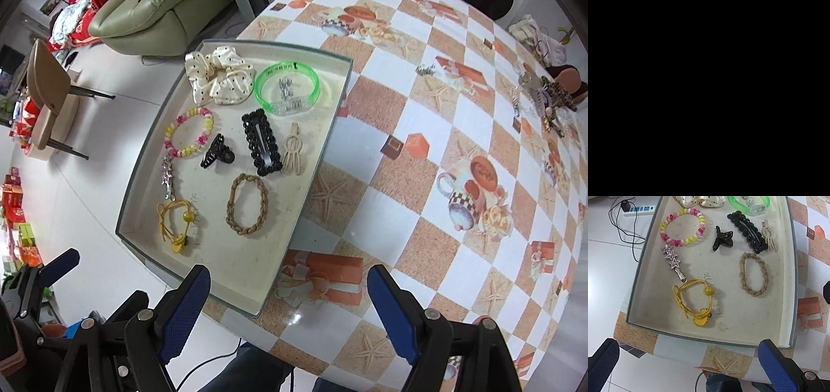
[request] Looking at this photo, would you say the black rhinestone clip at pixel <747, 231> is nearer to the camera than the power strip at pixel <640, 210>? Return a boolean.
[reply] True
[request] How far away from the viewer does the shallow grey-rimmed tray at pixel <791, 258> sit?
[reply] 225 mm
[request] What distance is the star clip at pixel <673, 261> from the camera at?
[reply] 221 mm
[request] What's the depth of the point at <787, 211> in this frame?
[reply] 240 mm
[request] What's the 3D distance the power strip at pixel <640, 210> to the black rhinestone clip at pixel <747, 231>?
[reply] 859 mm
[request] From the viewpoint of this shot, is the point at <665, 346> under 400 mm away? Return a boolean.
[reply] True
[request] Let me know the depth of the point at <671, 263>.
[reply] 221 mm
